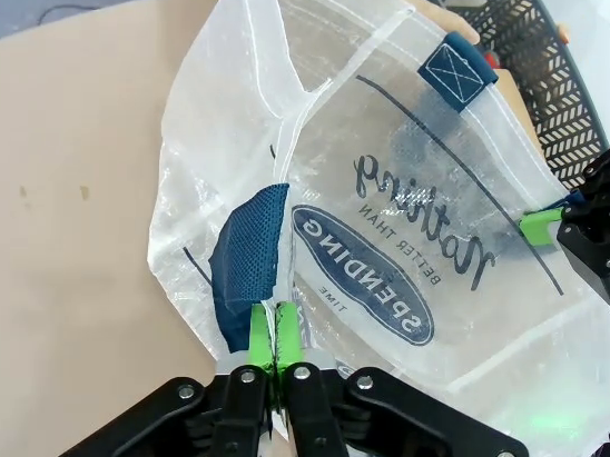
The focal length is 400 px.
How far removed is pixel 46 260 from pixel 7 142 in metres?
0.119

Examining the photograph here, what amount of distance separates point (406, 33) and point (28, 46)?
367 mm

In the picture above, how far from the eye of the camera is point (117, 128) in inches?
13.14

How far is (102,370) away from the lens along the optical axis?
296 millimetres

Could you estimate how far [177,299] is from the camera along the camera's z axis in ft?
1.052

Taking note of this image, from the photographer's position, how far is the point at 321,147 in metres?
0.205

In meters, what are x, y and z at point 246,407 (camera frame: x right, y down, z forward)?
(-0.014, 0.044, 0.091)

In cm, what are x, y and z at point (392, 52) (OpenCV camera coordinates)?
(4.1, -8.2, 17.3)

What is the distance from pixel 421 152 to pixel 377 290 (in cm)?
8.7

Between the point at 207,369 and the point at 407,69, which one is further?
the point at 207,369

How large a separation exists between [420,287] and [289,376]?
14.1cm

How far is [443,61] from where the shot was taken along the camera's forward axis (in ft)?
0.540

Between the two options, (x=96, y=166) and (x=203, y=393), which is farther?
(x=96, y=166)

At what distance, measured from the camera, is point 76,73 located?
325 mm

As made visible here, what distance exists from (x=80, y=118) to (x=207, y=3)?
7.17 inches

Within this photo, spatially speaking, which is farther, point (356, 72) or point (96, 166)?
point (96, 166)

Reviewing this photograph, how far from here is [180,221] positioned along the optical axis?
318 millimetres

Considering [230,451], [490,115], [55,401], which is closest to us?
[230,451]

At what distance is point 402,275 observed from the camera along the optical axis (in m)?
0.225

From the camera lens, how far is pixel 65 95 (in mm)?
320

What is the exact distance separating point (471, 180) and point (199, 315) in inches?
9.35

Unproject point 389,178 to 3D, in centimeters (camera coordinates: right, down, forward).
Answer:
(4.3, -2.6, 20.3)

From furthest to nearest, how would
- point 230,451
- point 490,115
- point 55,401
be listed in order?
1. point 55,401
2. point 490,115
3. point 230,451
